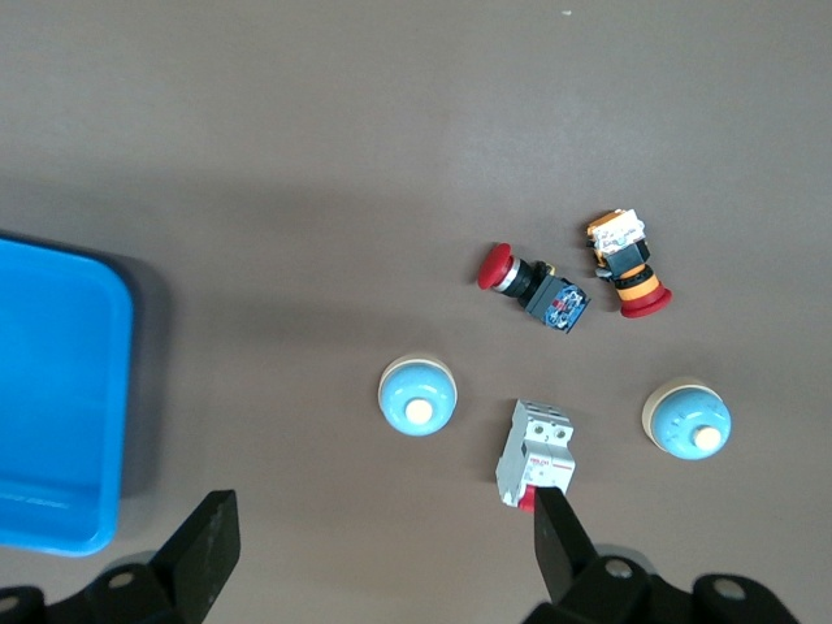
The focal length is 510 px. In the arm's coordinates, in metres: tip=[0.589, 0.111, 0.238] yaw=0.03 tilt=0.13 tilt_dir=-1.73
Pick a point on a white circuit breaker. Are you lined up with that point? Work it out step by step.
White circuit breaker: pixel (536, 460)
Going straight down, the gripper lands at: (409, 312)
Error right in the image: about 0.093 m
Error up in the image: about -0.097 m
Image right, in the arm's axes = (cos(yaw), sin(yaw)) = (cos(0.03), sin(0.03)) = (1.000, 0.030)
Image up, in the arm's axes = (-sin(yaw), cos(yaw)) = (-0.030, 1.000)
Move = error right * image right + error up * image up = 0.093 * (1.000, 0.030) + (-0.097) * (-0.030, 1.000) = (0.096, -0.094) m
Goal = tip + move = (0.589, 0.111) + (0.096, -0.094) = (0.685, 0.017) m
Distance to move = sqrt(0.096^2 + (-0.094)^2) = 0.134 m
Lined up (within 0.02 m)? 0.134 >= 0.02, so no
